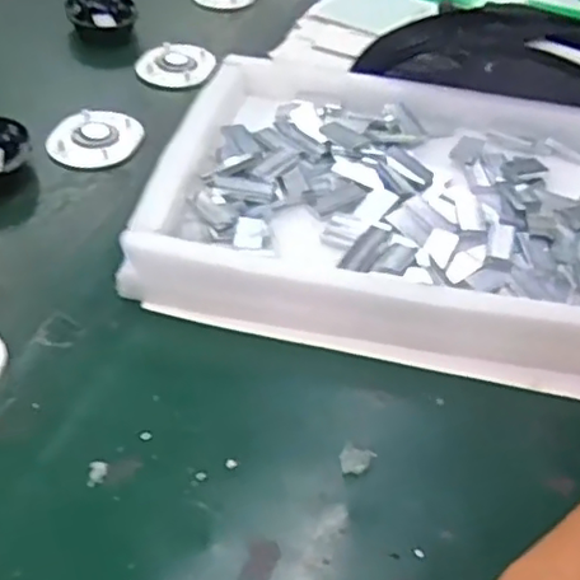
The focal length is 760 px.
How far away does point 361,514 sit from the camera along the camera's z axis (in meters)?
0.398

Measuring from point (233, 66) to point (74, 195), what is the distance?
18.1 centimetres

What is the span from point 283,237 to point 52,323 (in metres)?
0.164

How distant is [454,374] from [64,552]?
25.3 cm

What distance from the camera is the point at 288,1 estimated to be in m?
0.929

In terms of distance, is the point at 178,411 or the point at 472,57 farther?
the point at 472,57

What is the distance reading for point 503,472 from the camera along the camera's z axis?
1.380 feet

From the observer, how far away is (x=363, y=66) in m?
0.695

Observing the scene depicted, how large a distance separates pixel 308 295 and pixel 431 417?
0.110m

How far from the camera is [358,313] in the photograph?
48.6 cm

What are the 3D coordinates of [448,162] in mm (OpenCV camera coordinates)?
(133, -107, 638)

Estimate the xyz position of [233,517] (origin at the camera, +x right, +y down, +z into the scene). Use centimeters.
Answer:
(-3.0, 12.0, 39.5)

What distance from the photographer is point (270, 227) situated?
549mm

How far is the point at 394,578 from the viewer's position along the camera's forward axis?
1.203ft

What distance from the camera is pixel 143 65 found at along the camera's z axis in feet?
2.490

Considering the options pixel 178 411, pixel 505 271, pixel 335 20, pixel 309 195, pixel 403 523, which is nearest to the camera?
pixel 403 523

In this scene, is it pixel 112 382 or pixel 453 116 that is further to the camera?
pixel 453 116

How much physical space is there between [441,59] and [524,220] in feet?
0.672

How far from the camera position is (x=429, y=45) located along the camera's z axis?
69.4 cm

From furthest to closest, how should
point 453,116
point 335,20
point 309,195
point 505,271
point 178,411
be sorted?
1. point 335,20
2. point 453,116
3. point 309,195
4. point 505,271
5. point 178,411

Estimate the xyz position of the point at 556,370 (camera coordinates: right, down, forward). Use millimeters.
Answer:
(170, 52, 473)

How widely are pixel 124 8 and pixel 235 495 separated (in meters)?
0.624

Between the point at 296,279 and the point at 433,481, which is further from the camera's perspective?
the point at 296,279
